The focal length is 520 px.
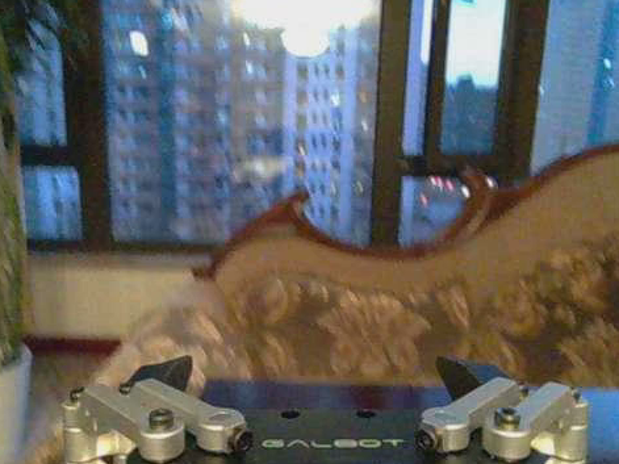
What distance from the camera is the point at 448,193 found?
2420 millimetres

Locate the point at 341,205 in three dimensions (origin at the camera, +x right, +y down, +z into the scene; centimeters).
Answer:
(14.4, -12.2, 241.0)

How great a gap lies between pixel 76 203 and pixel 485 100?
1.879 metres

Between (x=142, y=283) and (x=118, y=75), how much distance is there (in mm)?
932

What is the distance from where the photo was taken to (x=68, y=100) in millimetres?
2226

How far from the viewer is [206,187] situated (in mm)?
2350

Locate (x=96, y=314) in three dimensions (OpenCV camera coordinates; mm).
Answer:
(-1008, 391, 2401)

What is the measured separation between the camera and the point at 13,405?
1.588 meters

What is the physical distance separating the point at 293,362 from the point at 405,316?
0.336m

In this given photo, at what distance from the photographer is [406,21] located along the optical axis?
2265 mm

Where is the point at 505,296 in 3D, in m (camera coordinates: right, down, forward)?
(0.540, 0.178, 1.446)

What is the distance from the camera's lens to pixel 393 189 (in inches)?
93.92

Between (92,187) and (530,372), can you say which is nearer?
(530,372)

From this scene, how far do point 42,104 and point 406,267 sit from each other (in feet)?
5.649

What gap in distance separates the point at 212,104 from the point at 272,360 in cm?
134.0

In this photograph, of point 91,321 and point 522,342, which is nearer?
point 522,342

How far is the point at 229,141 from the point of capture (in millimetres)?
2320

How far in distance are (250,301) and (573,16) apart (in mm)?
1926

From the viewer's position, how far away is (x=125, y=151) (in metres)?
2.292

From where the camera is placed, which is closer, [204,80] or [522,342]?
[522,342]

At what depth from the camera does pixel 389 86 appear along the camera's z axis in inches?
90.79
